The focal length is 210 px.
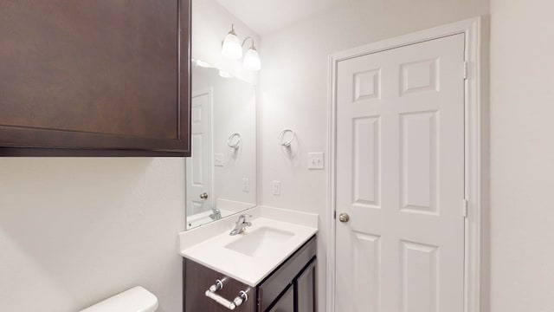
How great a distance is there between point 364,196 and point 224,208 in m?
0.97

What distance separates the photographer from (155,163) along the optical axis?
105 centimetres

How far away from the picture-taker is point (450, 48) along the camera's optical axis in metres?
1.14

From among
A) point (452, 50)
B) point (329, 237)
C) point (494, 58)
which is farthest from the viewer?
point (329, 237)

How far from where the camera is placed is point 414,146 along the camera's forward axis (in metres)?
1.23

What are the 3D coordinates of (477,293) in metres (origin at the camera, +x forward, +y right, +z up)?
(1.07, 1.04, -0.71)

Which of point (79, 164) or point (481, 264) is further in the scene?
point (481, 264)

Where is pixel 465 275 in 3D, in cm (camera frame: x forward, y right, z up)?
(111, 101, -64)

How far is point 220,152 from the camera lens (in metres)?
1.46

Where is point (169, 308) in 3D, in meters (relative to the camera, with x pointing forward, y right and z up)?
(1.08, -0.56, -0.80)

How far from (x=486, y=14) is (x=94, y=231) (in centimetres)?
210

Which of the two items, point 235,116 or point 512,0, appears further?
point 235,116

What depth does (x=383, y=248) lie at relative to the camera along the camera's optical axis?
4.30 ft

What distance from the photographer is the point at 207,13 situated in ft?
4.40

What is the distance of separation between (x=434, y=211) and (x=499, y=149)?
1.57ft

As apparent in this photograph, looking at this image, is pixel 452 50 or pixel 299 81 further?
pixel 299 81

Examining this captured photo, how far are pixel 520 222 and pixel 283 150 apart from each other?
130cm

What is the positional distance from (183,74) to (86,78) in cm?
31

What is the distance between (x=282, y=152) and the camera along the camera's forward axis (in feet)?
5.56

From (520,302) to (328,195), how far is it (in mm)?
981

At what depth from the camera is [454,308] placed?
1.14 meters

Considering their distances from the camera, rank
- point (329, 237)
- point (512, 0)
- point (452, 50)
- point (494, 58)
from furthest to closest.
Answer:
1. point (329, 237)
2. point (452, 50)
3. point (494, 58)
4. point (512, 0)

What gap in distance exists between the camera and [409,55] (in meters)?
1.24
